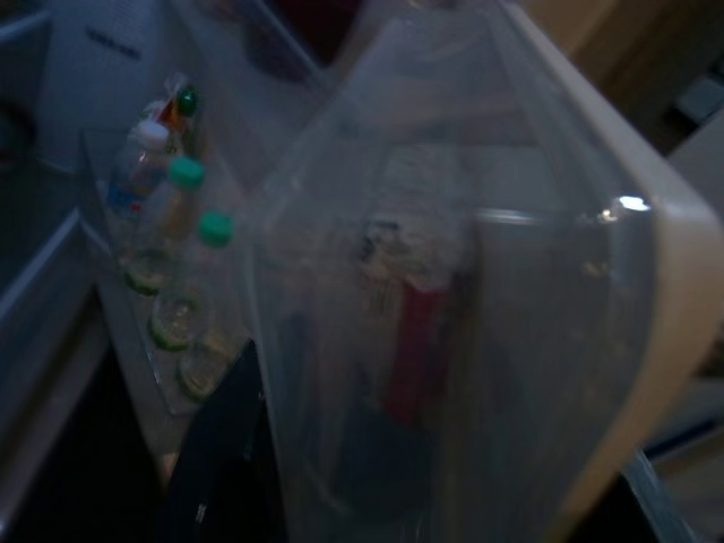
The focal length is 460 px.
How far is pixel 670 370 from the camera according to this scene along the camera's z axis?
0.228 feet

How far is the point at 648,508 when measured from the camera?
0.059 m

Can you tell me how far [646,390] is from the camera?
0.225 ft

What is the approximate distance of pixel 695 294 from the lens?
0.239ft

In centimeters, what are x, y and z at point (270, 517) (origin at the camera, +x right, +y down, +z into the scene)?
(-1.4, 3.6, 6.7)

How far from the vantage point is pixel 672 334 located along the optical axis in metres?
0.071

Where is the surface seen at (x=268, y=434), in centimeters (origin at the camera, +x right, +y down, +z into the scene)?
(-1.4, 2.4, 6.7)

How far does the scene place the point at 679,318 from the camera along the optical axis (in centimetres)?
7.1

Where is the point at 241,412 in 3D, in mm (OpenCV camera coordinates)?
(-18, 20, 66)

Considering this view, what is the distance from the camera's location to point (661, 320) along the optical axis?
2.82 inches

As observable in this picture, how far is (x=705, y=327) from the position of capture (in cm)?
7.1

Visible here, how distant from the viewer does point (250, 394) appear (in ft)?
0.224
